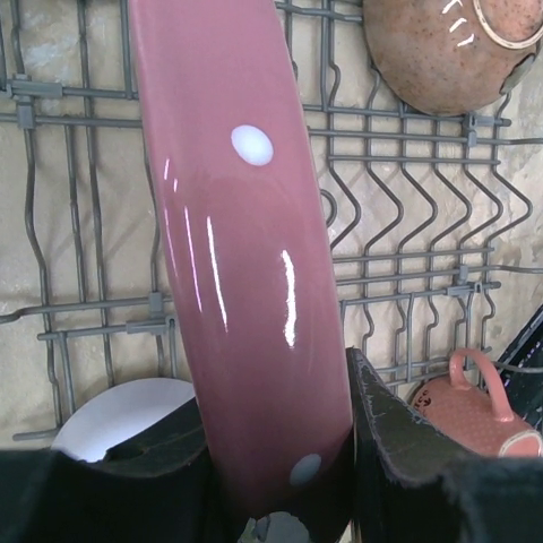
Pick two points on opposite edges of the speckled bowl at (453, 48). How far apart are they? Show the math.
Actual size ≈ 10.1 cm
Opposite edges: (372, 57), (535, 57)
Apparent size = 535 − 372 = 163 px
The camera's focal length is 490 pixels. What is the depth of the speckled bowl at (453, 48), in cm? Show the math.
Distance = focal length × actual size / apparent size = 490 × 10.1 / 163 = 30.4 cm
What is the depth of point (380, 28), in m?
0.29
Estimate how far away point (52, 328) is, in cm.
27.8
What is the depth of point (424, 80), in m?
0.30
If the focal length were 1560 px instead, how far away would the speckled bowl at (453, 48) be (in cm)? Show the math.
Distance = focal length × actual size / apparent size = 1560 × 10.1 / 163 = 96.7 cm
